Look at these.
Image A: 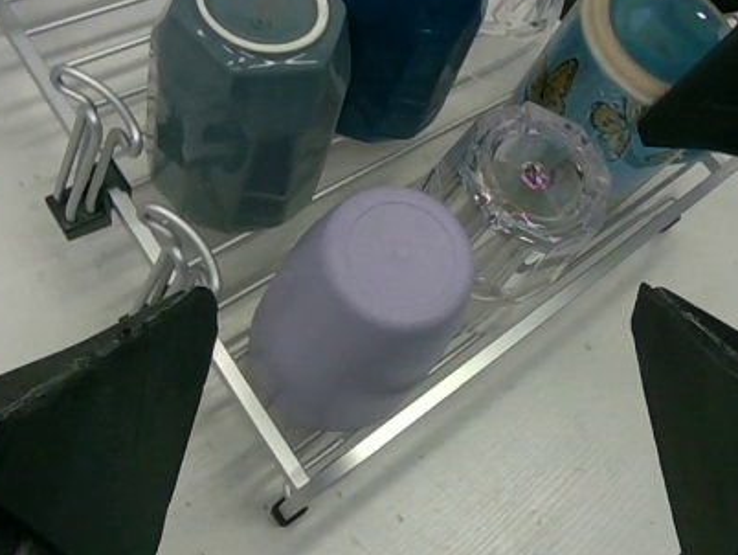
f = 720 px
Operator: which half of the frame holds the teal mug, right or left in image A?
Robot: right
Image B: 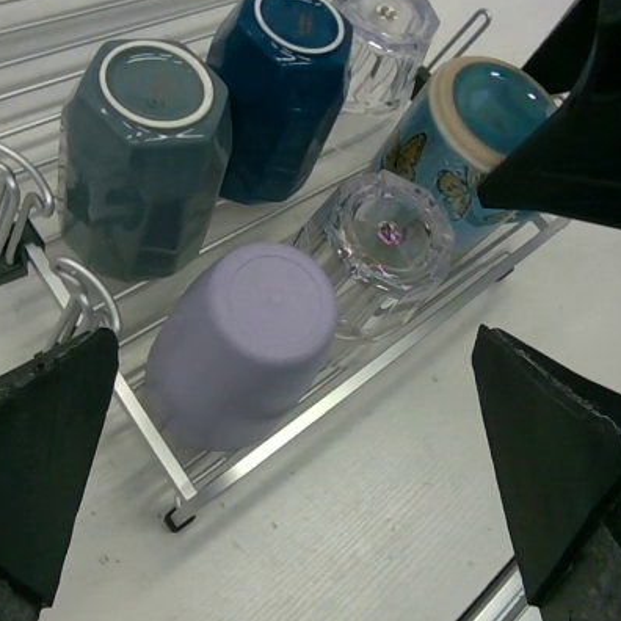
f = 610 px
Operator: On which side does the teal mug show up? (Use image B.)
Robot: right
